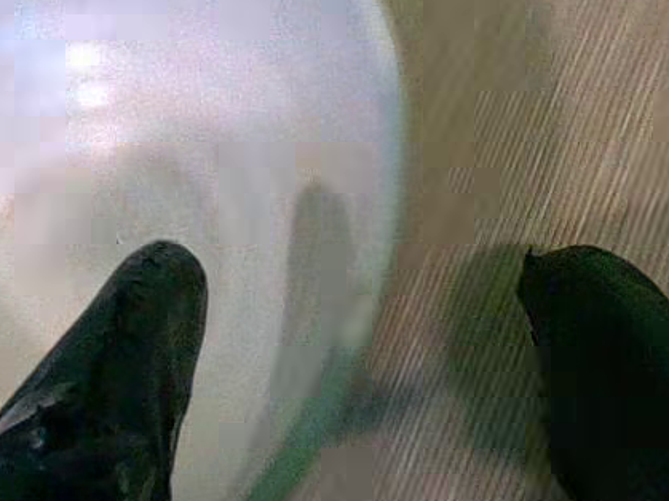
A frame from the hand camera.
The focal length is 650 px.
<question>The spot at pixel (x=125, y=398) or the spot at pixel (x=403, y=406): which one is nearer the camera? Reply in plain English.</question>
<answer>The spot at pixel (x=125, y=398).</answer>
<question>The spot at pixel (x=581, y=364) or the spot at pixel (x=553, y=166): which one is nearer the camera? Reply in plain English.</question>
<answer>The spot at pixel (x=581, y=364).</answer>
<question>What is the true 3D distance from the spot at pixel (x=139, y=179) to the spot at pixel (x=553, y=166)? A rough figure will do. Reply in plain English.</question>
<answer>About 84 mm, straight-line.</answer>
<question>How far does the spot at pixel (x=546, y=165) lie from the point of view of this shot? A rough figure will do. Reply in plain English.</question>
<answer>Roughly 122 mm from the viewpoint.</answer>
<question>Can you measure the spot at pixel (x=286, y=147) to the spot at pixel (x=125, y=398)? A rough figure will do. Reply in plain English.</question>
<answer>Around 68 mm, point to point.</answer>
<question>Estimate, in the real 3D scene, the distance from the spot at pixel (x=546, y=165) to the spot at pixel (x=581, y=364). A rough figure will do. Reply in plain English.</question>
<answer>About 49 mm.</answer>
